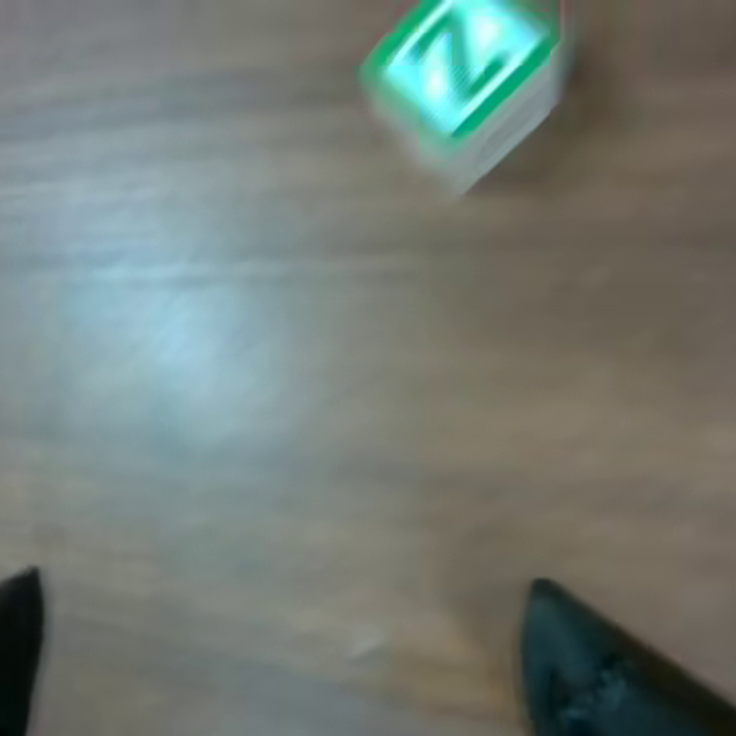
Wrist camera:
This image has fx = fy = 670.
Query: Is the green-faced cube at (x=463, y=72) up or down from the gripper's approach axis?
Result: up
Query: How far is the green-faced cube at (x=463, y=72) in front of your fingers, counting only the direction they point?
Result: 8.0cm
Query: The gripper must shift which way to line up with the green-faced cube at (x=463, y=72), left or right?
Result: right
